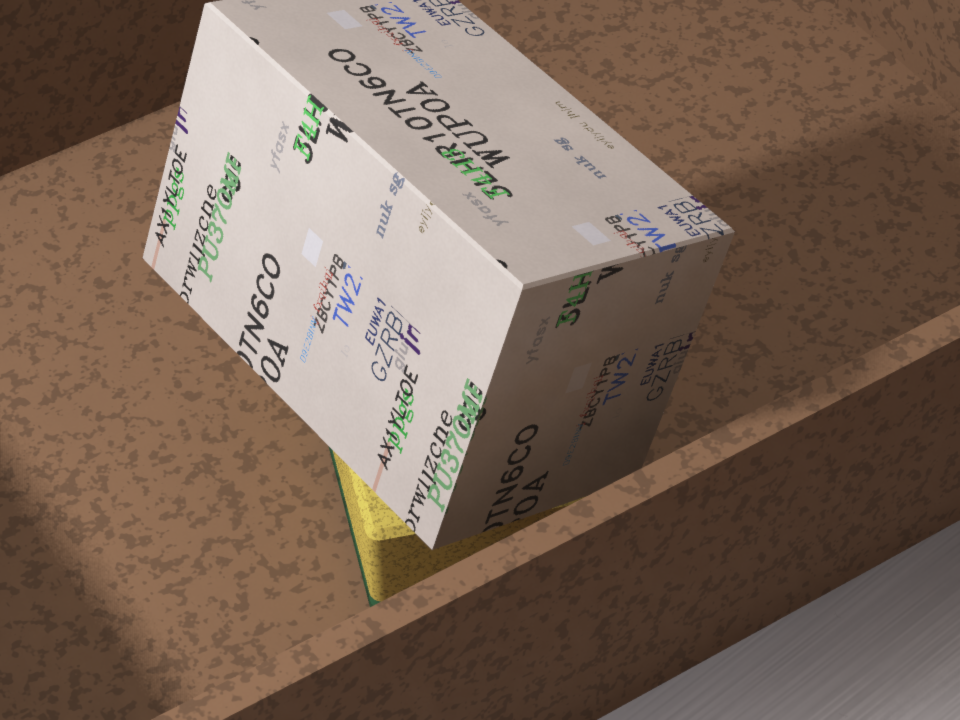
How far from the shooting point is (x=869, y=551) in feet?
2.23

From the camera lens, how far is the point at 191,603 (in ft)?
2.22

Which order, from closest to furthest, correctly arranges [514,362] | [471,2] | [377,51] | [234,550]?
[514,362]
[377,51]
[234,550]
[471,2]

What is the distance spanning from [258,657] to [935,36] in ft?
0.93

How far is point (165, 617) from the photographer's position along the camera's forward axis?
67.5 centimetres

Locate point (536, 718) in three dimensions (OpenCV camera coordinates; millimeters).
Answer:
(13, 85, 639)

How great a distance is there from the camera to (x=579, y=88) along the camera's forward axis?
809 mm

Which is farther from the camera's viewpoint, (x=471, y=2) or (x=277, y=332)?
(x=471, y=2)

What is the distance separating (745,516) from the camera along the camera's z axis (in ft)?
2.08

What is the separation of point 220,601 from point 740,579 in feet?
0.43

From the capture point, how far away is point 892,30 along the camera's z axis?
0.81 meters

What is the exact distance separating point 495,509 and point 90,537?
0.406 ft

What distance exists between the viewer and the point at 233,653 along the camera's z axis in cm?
66.7

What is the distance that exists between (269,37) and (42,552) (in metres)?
0.15

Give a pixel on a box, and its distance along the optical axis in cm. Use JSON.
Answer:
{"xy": [430, 253], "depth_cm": 59.5}

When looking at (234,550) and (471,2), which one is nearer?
(234,550)

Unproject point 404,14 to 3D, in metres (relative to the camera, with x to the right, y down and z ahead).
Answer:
(-0.018, -0.084, 0.657)

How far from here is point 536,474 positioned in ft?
2.06
